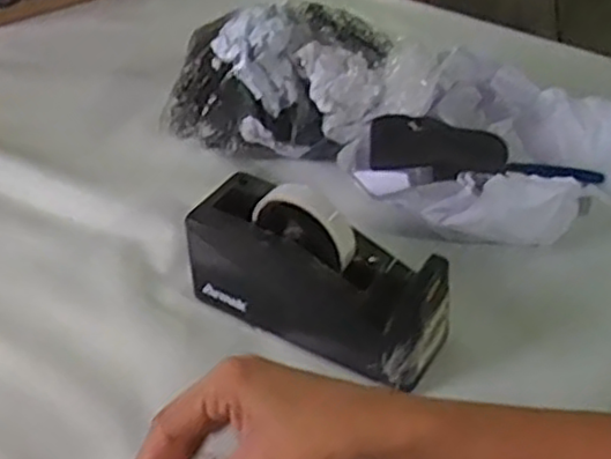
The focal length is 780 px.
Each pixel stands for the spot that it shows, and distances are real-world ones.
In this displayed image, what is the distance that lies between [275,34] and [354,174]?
153 mm

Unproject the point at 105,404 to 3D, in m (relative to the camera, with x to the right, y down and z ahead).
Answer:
(-0.148, 0.129, 0.573)

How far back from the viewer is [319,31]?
2.470ft

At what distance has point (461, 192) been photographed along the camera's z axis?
643mm

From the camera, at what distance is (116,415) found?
0.564 m

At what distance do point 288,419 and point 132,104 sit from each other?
0.571m

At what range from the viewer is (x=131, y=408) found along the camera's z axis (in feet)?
1.864

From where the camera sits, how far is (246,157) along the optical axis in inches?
30.84

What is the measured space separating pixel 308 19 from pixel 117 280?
30.4 centimetres

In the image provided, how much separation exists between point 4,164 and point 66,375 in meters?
0.270

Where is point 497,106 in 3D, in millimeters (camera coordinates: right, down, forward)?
(195, -124, 795)

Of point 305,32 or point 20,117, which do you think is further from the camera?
point 20,117

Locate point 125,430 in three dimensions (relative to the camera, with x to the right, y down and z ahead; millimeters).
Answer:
(-129, 144, 553)

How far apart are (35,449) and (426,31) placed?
75.7 cm

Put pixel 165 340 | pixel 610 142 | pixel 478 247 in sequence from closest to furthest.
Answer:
pixel 165 340 → pixel 478 247 → pixel 610 142

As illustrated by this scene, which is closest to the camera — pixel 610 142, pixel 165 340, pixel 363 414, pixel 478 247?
pixel 363 414

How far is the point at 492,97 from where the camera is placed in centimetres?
79.2

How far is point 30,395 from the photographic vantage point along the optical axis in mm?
579

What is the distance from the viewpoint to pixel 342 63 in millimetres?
738

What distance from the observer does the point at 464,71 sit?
2.543 ft

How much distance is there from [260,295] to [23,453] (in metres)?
0.204

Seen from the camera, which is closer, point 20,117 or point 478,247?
point 478,247

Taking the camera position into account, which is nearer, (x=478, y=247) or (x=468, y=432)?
(x=468, y=432)
